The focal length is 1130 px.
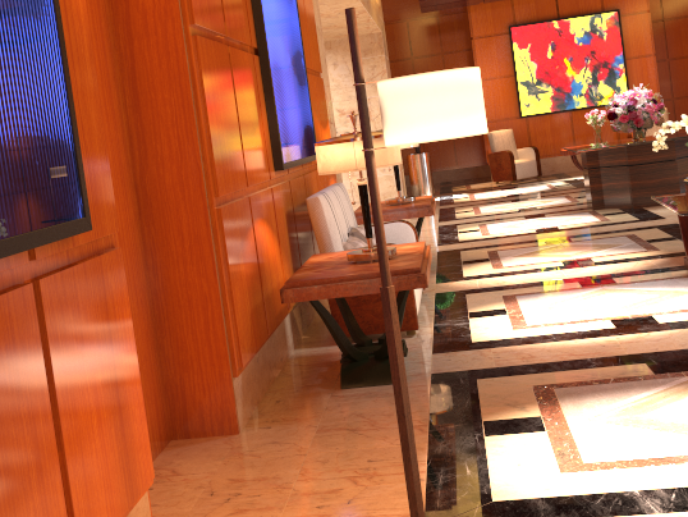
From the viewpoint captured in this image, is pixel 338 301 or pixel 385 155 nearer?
pixel 385 155

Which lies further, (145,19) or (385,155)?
(385,155)

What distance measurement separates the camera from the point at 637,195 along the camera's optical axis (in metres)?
13.2

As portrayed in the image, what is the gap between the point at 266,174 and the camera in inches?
260

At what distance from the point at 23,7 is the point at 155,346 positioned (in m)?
2.62

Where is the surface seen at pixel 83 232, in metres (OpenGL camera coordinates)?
(-0.71, 0.07, -3.03)

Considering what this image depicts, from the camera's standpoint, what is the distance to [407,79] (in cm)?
320

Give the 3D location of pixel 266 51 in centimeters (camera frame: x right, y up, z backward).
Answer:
(-47, 126, -685)

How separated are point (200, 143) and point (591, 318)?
2979 millimetres

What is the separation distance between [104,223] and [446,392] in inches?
102

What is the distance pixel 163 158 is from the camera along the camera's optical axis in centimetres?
511

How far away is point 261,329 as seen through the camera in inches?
230

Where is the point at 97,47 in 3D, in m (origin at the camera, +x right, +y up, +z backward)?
(-1.06, 0.91, -4.80)

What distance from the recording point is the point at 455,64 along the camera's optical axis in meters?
23.8

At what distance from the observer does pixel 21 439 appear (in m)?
2.59

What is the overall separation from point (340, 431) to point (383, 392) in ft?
2.30

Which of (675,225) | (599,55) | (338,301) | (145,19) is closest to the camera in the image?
(145,19)

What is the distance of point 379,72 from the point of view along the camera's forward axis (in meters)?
17.2

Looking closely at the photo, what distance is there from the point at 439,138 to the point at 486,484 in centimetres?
148

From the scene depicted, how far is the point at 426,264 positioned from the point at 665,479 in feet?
7.07

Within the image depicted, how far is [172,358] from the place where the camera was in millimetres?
5216

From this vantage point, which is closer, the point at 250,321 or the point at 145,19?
the point at 145,19

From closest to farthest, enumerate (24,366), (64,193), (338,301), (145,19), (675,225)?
(24,366)
(64,193)
(145,19)
(338,301)
(675,225)
